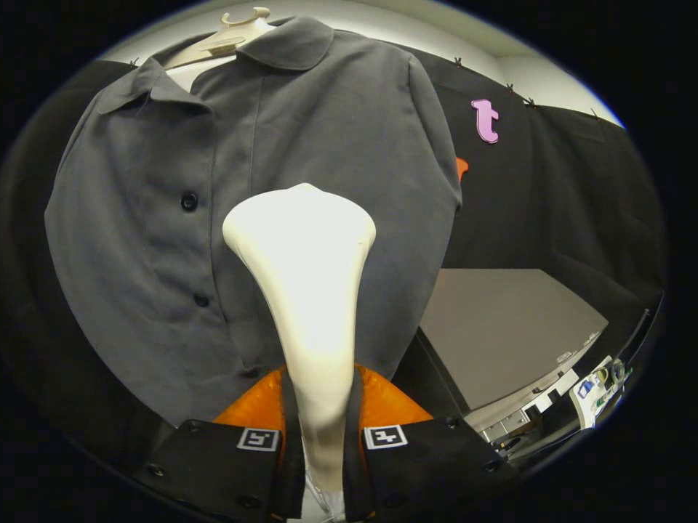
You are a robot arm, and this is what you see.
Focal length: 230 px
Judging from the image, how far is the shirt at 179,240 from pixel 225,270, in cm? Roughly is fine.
I get 5 cm.
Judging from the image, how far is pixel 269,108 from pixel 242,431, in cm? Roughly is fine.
I get 24 cm.
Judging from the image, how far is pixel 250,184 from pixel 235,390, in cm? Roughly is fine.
I get 25 cm.
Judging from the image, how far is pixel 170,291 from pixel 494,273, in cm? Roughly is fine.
I get 58 cm.
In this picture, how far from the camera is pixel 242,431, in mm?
About 55 mm.
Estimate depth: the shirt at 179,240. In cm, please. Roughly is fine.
Approximately 16 cm.
